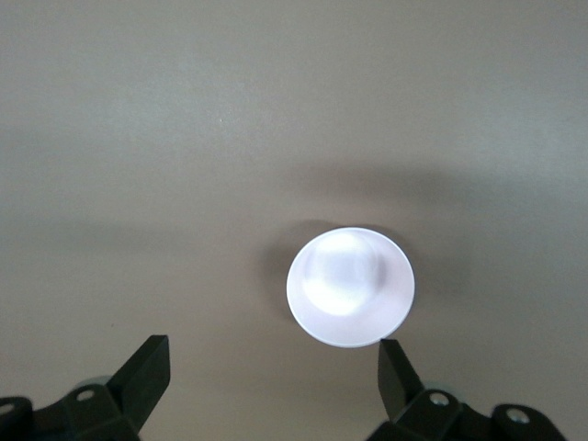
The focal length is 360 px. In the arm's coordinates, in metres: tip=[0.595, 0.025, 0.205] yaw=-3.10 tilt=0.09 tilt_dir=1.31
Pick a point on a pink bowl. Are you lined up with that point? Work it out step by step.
Pink bowl: pixel (349, 287)
Spot straight below the gripper: (292, 251)
Offset right in the picture ≈ 0.057 m
Offset up in the picture ≈ -0.037 m
Picture right, in the arm's axes = (cos(yaw), sin(yaw)) = (cos(-3.10), sin(-3.10)) = (-0.999, -0.042)
Picture up, in the arm's axes = (-sin(yaw), cos(yaw)) = (0.042, -0.999)
Move = offset right × picture right + offset up × picture up = 0.057 × (-0.999, -0.042) + (-0.037) × (0.042, -0.999) = (-0.058, 0.035) m
New position = tip + move = (0.595, 0.025) + (-0.058, 0.035) = (0.537, 0.060) m
Length of the move = √((-0.058)² + 0.035²) = 0.068 m
Lined up (within 0.02 m)? 0.068 ≥ 0.02, so no
